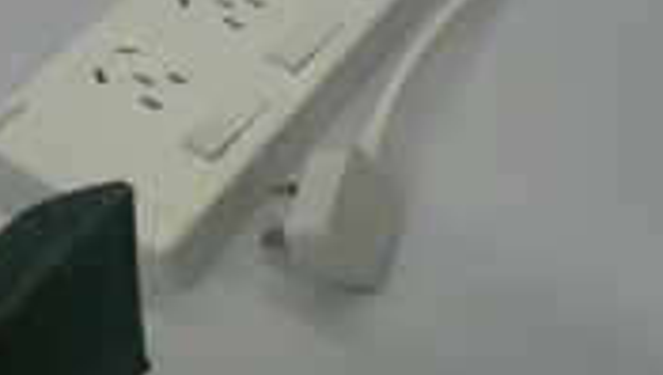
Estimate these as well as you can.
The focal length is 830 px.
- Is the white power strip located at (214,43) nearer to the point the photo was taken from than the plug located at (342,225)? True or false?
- false
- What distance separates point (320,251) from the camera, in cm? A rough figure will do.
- About 24 centimetres.
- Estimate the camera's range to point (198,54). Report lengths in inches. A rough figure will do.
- That's 11 inches.
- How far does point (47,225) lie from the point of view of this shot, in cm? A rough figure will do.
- Estimated at 8 centimetres.
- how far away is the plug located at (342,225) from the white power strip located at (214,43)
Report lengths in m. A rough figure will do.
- Best guess: 0.09 metres.
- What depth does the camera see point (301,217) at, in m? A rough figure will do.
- The camera is 0.24 metres from point (301,217).
